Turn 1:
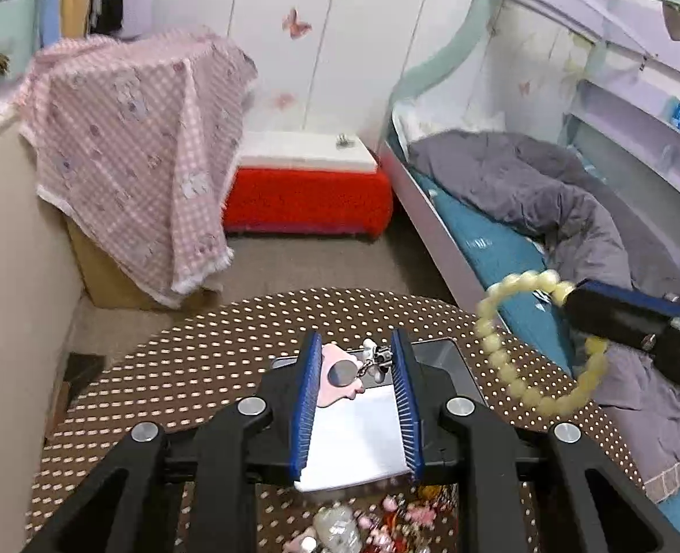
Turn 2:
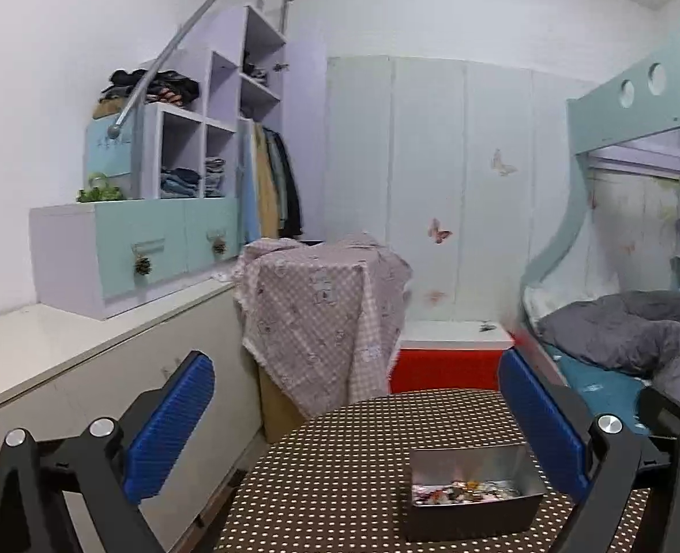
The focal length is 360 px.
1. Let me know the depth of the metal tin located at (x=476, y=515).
approx. 0.283 m
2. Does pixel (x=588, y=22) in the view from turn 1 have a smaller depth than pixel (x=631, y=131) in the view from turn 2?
no
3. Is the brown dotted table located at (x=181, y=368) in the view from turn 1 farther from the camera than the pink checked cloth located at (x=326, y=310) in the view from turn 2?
no
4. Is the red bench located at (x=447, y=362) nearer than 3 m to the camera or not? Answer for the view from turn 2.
yes
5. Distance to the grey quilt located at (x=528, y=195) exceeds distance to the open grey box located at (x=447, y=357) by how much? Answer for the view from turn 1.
approx. 0.819 m
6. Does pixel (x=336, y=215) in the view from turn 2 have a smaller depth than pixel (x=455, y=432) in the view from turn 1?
no
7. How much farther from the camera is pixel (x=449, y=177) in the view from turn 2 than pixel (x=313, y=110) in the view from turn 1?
0.284 m
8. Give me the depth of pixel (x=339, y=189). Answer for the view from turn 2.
approx. 1.892 m
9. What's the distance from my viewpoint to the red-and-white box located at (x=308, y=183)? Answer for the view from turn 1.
approx. 1.351 m
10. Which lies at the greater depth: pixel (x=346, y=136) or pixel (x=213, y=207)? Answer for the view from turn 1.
pixel (x=346, y=136)
